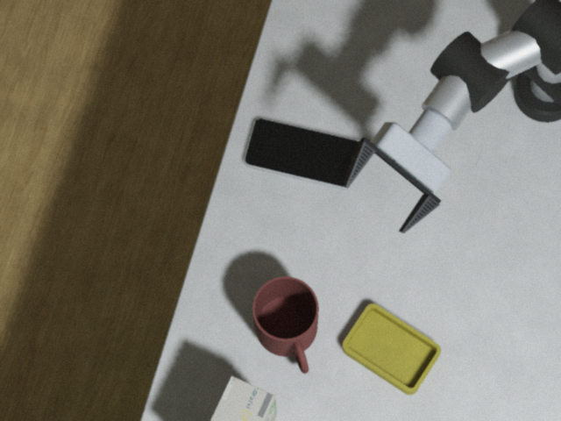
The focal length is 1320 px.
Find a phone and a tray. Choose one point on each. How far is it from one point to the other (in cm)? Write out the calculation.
Phone: at (299, 153), depth ≈ 186.1 cm
Tray: at (391, 349), depth ≈ 177.9 cm
Offset in the image plane ≈ 29.5 cm
Depth offset = 186.1 - 177.9 = 8.2 cm
Total distance = √(offset in the image plane² + depth offset²) = √(29.5² + 8.2²) = 30.6 cm
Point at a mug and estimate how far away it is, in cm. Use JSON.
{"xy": [287, 317], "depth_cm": 179.3}
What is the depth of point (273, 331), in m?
1.79
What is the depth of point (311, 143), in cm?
186.5
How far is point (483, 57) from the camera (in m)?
1.60
